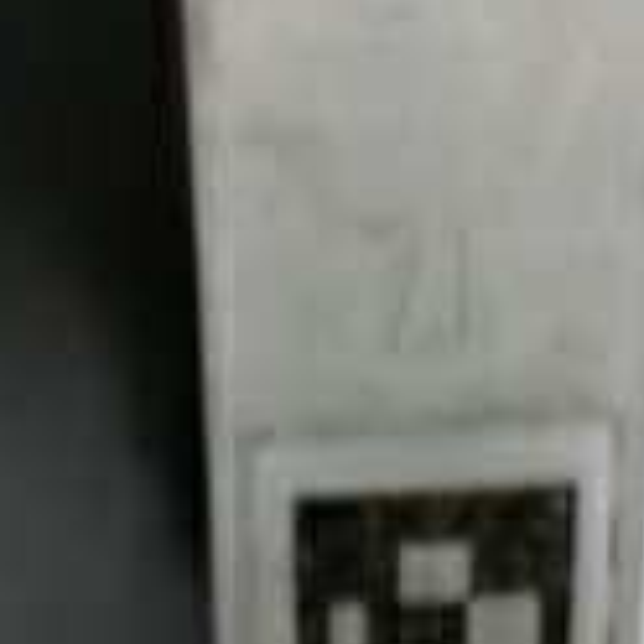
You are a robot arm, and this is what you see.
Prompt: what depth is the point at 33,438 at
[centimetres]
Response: 8.6 cm.

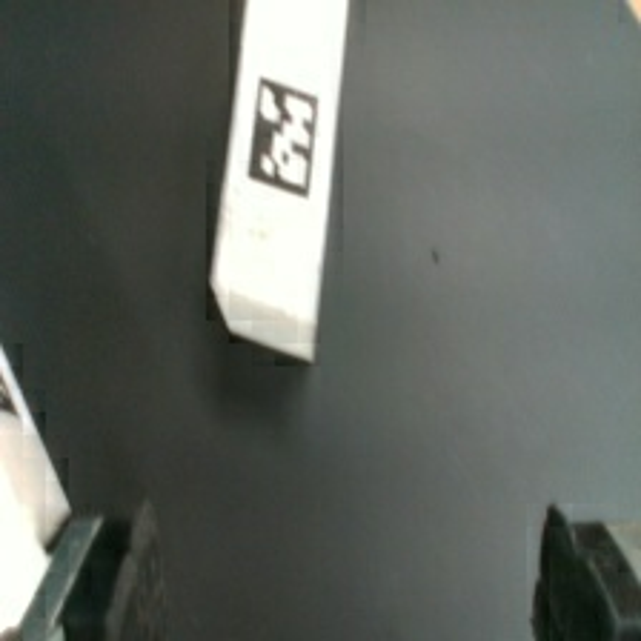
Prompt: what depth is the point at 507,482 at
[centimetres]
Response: 15.9 cm.

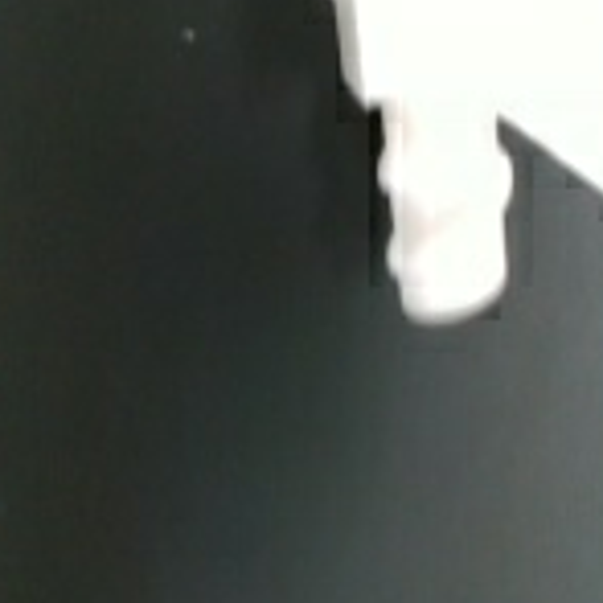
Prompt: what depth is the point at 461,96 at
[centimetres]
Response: 12.1 cm.

